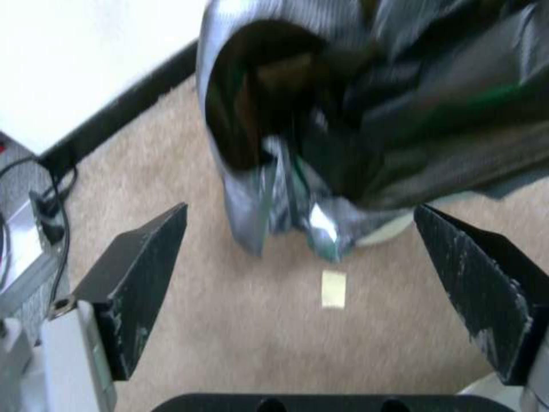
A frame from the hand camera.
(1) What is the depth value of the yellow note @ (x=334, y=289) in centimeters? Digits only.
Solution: 42.7
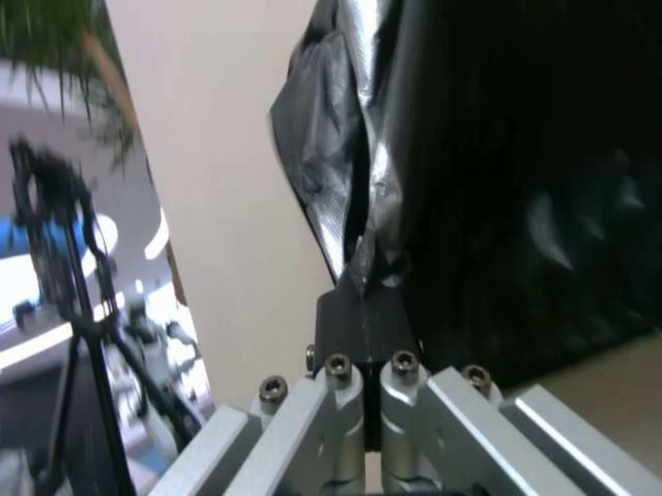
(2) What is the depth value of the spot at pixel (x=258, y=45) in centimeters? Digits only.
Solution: 49.2
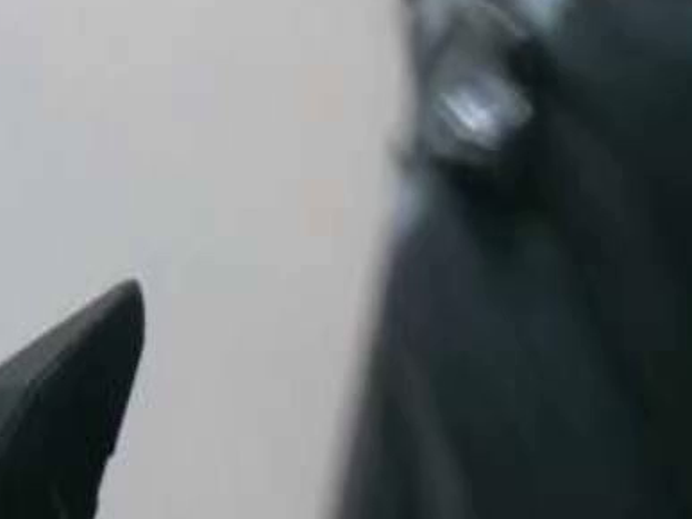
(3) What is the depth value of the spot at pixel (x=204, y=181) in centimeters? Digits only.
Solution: 34.5
